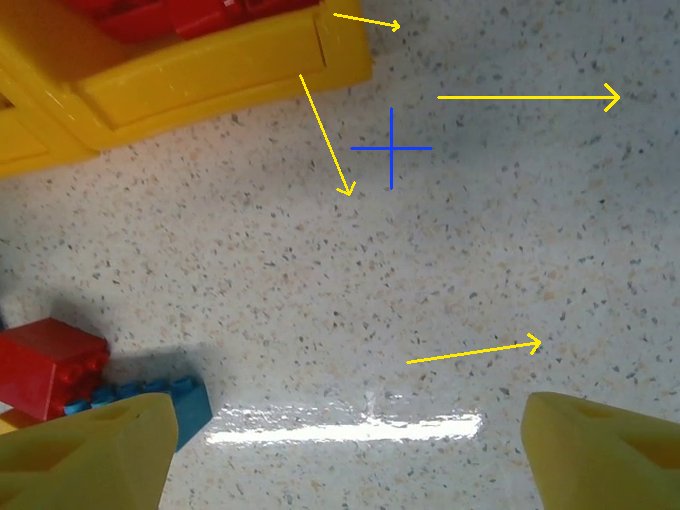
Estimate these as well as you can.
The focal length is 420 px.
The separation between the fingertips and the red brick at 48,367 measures 16.9 cm.
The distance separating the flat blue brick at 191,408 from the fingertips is 13.3 cm.
